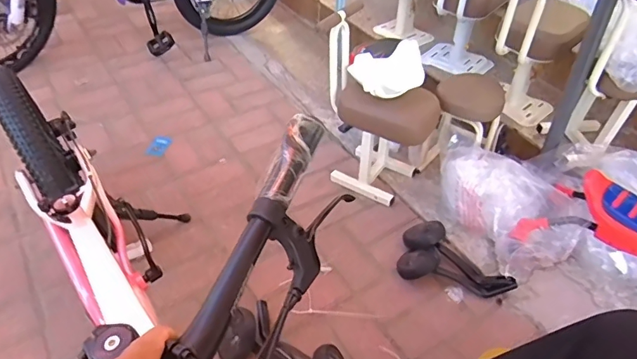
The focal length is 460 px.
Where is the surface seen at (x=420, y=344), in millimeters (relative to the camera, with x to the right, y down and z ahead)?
(224, 360, 1014)

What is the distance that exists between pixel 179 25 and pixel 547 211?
4.808 feet

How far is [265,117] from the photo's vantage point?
1529 millimetres

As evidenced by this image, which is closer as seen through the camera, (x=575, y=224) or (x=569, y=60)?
(x=575, y=224)

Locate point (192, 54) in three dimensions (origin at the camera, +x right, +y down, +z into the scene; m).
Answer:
(-0.494, -0.492, 1.799)

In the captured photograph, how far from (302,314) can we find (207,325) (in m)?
0.698

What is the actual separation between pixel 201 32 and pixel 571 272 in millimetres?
1504

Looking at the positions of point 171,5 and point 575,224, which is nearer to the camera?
point 575,224

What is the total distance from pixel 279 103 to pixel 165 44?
47.7 cm

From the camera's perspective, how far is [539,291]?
1.112 meters

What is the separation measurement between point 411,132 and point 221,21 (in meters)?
1.138

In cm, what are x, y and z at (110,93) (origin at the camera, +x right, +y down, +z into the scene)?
(-70.9, -29.4, 158.0)

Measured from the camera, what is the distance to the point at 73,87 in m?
1.576

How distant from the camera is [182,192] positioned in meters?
1.300

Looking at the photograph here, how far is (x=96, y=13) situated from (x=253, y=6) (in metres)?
0.688

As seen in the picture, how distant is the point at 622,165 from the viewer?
115.9 cm

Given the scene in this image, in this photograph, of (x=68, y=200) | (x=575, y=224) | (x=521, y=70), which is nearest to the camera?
(x=68, y=200)

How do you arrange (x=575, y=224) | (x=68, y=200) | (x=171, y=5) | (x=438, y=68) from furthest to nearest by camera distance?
(x=171, y=5) → (x=438, y=68) → (x=575, y=224) → (x=68, y=200)

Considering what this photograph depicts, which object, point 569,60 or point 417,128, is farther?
point 569,60

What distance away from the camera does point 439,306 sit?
1.089 metres

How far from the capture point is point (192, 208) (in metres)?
1.260

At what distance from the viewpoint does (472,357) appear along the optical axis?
3.259ft

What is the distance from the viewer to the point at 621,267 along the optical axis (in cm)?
109.7
